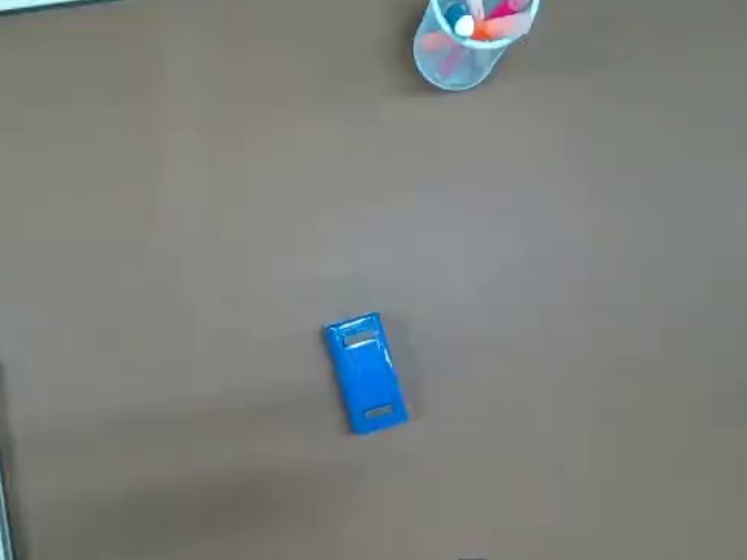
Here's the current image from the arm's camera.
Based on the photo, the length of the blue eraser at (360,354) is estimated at 0.107 metres.
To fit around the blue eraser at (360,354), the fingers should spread 0.053 metres.
